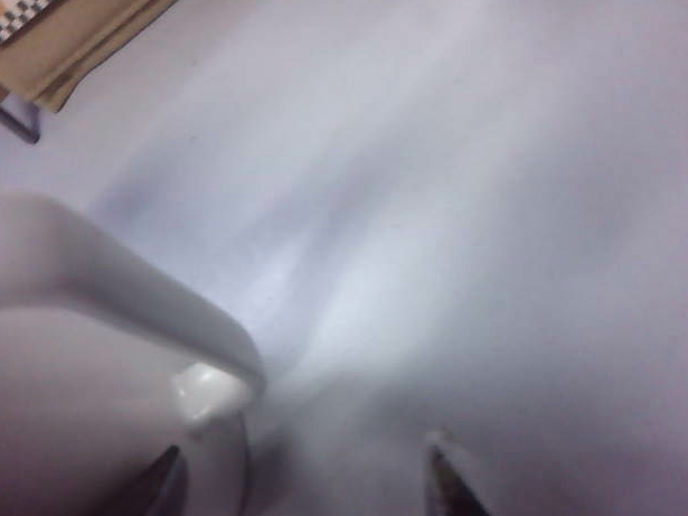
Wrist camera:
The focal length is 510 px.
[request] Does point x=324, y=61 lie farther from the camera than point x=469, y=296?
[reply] yep
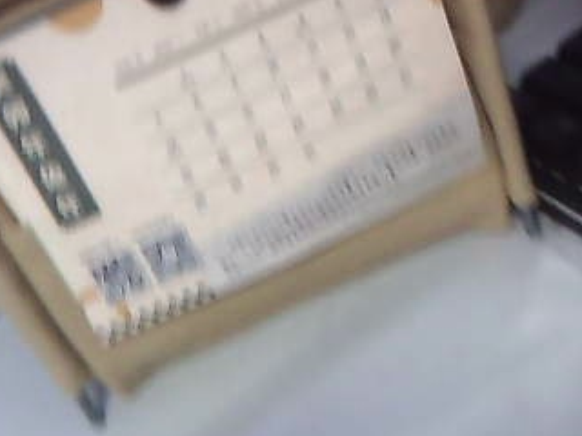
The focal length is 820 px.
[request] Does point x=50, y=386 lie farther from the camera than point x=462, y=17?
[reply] yep
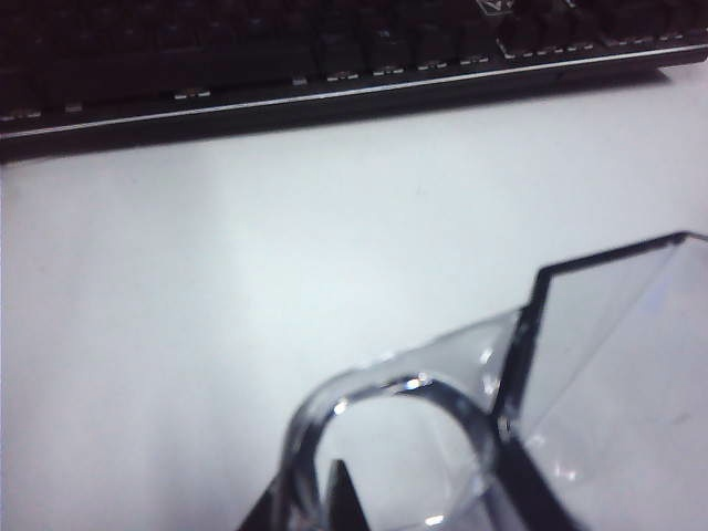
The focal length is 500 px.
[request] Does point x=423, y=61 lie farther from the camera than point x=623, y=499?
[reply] yep
